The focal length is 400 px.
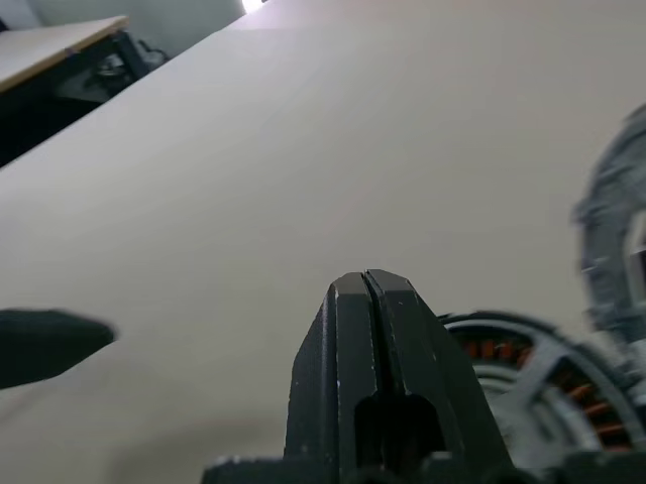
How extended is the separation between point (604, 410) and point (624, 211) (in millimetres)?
58

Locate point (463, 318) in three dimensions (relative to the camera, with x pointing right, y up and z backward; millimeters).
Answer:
(46, -24, -124)

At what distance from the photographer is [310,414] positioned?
0.203 ft

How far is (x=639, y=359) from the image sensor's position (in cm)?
11.1

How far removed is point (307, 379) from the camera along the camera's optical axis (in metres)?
0.068

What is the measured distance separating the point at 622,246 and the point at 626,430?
0.051 m

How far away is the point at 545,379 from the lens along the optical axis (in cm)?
11.9

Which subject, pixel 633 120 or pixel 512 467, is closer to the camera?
pixel 512 467

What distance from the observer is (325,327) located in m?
0.076

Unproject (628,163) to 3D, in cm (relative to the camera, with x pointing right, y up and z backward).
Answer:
(9.0, 2.2, -11.4)

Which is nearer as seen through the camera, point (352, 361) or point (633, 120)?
point (352, 361)

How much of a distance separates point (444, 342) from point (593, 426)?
7.5 centimetres

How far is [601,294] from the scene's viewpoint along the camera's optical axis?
0.117 m

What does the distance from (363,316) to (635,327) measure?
0.091 m

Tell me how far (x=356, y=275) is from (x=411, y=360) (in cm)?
2.9

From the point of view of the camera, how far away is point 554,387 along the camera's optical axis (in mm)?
118

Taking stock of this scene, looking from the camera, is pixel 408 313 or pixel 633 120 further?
pixel 633 120

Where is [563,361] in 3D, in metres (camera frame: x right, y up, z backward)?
(0.075, -0.037, -0.119)

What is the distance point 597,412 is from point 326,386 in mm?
95

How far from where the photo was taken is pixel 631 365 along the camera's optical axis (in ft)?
0.368

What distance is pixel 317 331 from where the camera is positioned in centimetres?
7.7
